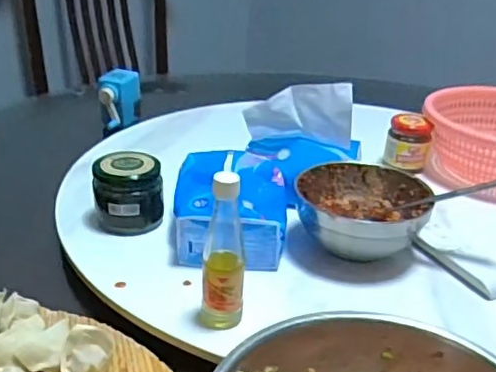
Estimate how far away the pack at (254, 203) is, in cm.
61.3
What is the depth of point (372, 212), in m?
0.576
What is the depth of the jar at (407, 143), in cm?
77.2
